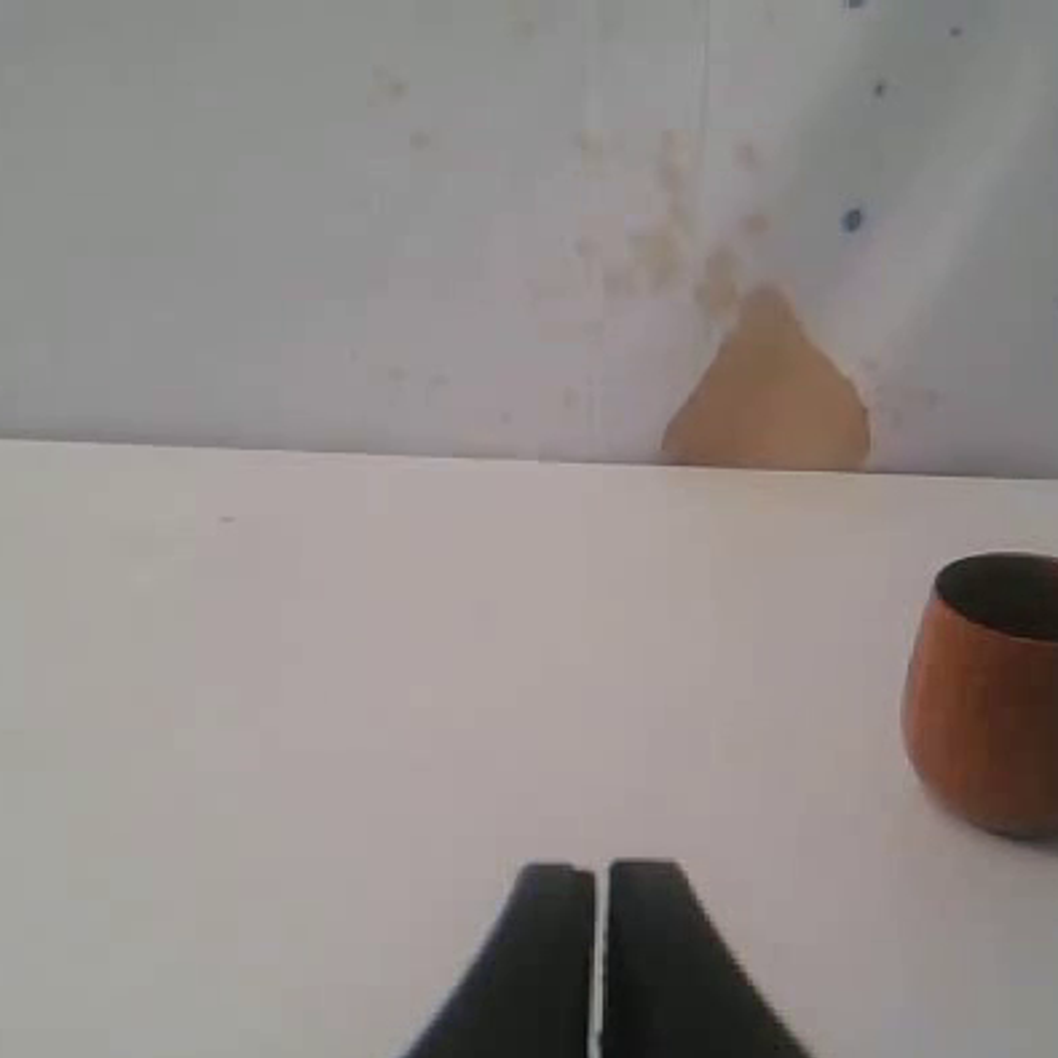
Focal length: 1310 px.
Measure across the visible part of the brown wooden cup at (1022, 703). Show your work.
Actual size: about 9.7 cm
Edges: (1001, 834), (1047, 557)
Apparent size = sqrt((1047 - 1001)^2 + (834 - 557)^2) = 281 px
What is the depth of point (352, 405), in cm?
74.6
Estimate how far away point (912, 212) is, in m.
0.674
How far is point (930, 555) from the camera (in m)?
0.645
